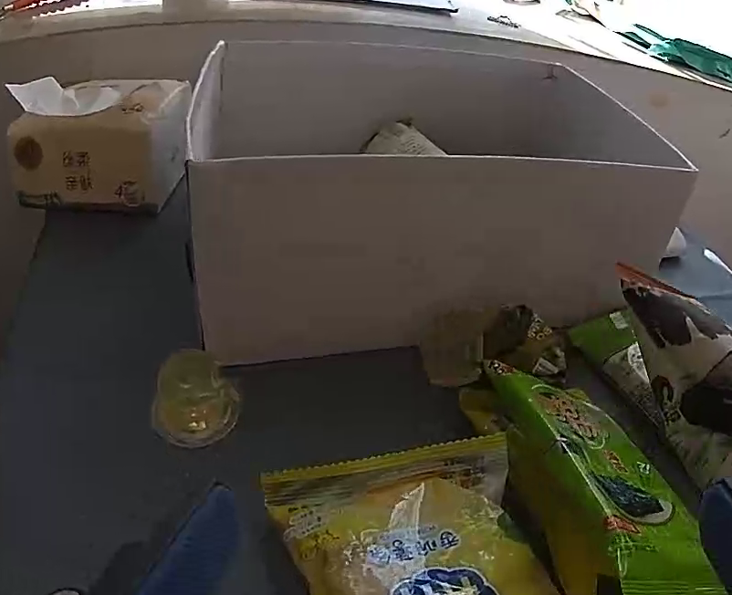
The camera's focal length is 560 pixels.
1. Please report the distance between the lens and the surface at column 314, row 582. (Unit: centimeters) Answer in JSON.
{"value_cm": 18.3}
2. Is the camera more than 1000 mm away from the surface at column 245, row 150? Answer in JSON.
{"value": false}
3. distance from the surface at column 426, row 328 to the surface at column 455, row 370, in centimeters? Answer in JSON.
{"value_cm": 3.0}
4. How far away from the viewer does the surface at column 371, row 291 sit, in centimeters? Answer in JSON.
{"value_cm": 28.2}
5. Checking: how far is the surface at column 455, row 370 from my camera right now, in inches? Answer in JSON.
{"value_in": 11.5}
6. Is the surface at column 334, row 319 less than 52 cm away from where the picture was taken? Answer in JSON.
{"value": true}
